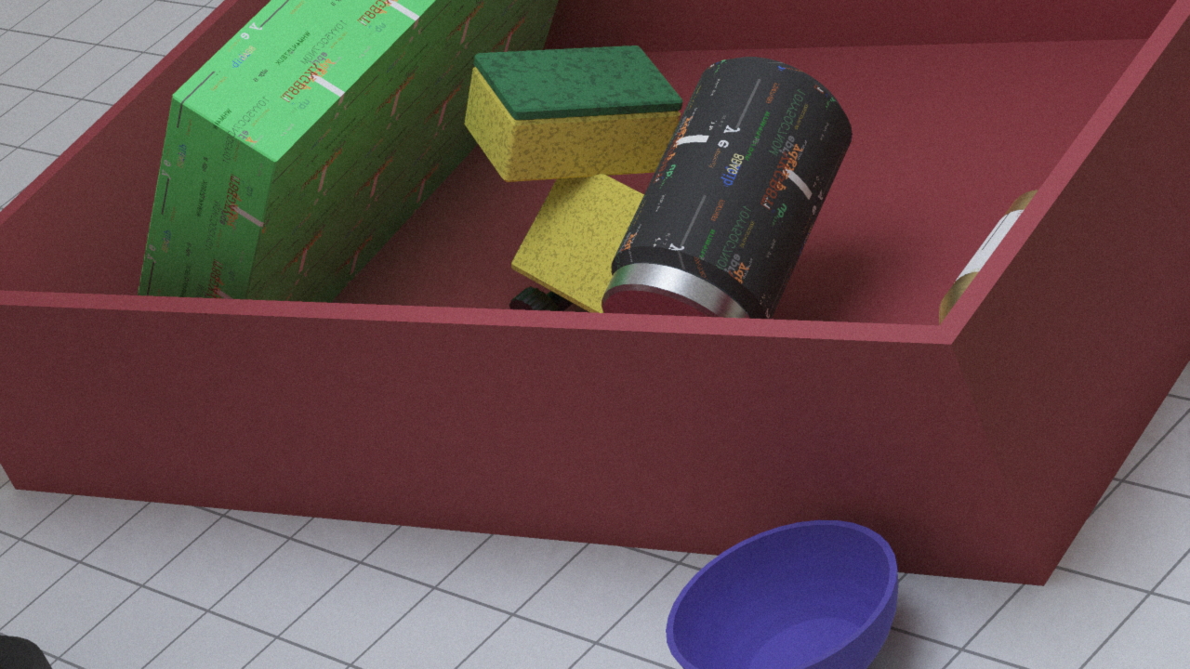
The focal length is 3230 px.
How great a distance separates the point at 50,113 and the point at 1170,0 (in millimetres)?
771

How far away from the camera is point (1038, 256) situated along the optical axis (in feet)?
4.113

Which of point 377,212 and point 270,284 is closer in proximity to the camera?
point 270,284

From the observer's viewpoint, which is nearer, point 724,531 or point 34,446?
point 724,531

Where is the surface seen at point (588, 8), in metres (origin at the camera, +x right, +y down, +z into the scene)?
(-0.004, -0.179, 1.776)

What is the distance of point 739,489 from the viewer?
132.7 centimetres

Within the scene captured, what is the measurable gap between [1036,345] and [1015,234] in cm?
4.4

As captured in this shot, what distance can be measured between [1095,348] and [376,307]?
313mm

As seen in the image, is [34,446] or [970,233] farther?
[34,446]

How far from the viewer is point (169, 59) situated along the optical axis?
1704mm

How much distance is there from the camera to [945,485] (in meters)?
1.258

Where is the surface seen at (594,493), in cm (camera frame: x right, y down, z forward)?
(0.0, 6.8, 138.2)

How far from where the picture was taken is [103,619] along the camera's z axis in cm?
150.3

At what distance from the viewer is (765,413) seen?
1288mm

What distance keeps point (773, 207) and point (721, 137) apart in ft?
0.129

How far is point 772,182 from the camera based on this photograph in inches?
55.31

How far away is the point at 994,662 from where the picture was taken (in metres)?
1.238
